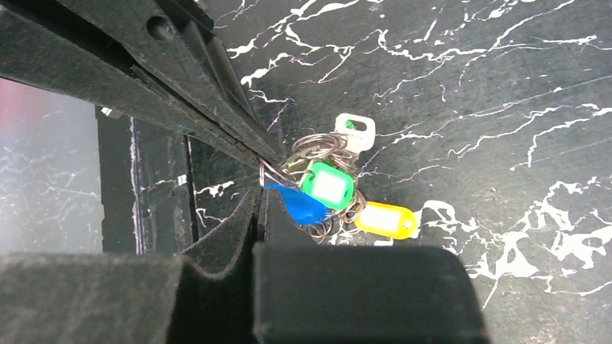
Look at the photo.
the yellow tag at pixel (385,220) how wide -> Approx. 22 mm
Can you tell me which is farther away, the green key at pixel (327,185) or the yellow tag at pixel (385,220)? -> The yellow tag
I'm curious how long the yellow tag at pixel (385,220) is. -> Approx. 40 mm
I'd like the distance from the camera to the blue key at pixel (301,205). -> Approx. 179 mm
